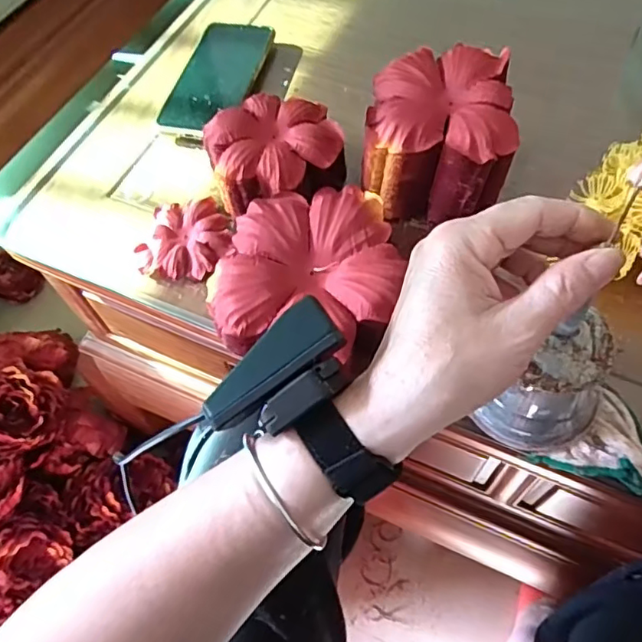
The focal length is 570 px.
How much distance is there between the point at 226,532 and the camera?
0.828ft

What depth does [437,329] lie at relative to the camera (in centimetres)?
24.0

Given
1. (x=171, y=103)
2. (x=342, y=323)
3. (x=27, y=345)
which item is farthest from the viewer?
(x=27, y=345)

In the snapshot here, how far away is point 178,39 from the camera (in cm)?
60.4

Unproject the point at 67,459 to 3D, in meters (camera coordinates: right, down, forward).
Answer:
(-0.348, 0.190, 0.787)

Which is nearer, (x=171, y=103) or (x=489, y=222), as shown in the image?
(x=489, y=222)

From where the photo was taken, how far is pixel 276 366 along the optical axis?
0.251 meters

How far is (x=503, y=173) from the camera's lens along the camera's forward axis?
1.366ft

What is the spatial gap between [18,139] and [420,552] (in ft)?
2.915

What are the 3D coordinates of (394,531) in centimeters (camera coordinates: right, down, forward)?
(10.7, 30.7, 83.8)

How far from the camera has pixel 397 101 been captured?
0.414m

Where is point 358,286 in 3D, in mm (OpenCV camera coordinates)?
(25, -22, 375)

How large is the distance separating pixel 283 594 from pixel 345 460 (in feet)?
0.643

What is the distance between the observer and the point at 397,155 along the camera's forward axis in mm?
404

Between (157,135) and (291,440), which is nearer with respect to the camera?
(291,440)

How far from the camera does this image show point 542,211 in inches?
10.03

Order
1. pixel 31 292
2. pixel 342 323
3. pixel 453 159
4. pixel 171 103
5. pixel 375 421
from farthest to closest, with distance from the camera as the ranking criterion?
1. pixel 31 292
2. pixel 171 103
3. pixel 453 159
4. pixel 342 323
5. pixel 375 421

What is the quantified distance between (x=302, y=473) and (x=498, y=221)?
0.139 m

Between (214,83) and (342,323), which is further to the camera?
(214,83)

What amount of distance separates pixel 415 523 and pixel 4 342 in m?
0.596

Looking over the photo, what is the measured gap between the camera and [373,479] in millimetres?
255

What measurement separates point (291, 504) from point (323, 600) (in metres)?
0.206

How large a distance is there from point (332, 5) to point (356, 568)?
72.2cm
